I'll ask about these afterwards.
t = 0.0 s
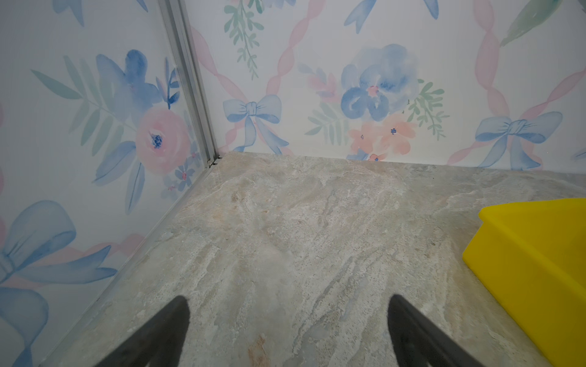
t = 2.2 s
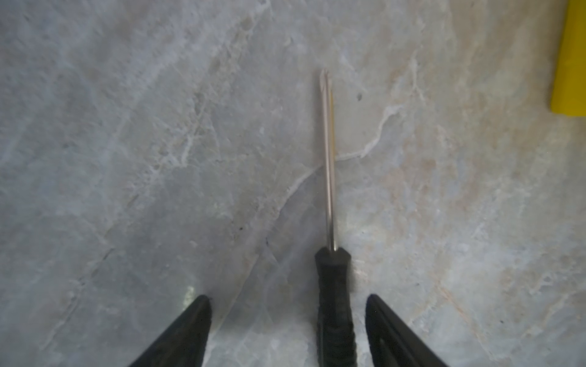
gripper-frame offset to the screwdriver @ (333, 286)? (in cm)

right: 2.0, up: 0.9 and forward: 0.2

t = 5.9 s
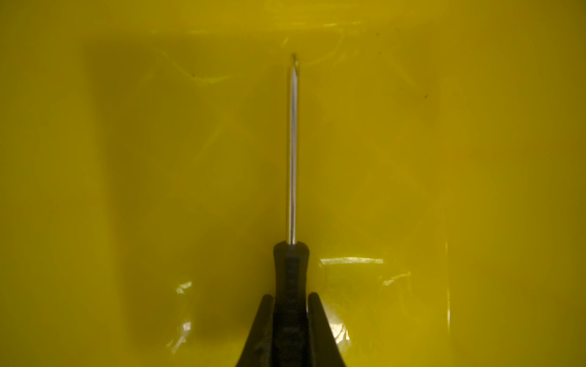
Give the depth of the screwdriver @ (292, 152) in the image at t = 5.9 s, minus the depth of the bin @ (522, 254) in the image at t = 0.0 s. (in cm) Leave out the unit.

-10.6

